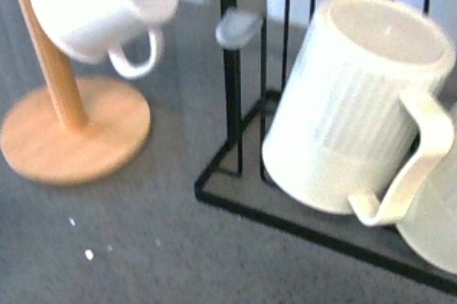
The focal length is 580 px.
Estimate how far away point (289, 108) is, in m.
0.316
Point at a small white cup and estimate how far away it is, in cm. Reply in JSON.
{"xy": [374, 59], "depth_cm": 26.8}
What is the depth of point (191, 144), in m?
0.479
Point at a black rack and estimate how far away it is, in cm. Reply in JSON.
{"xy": [237, 185], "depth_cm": 44.1}
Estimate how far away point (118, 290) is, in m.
0.389
